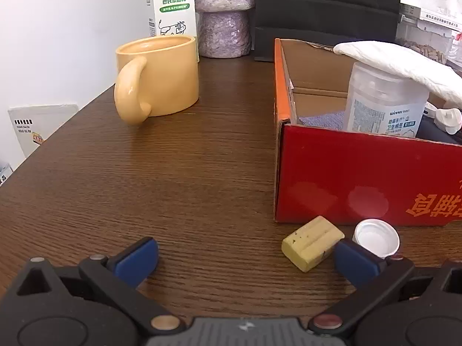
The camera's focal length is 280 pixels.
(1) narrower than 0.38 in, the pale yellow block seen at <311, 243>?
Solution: no
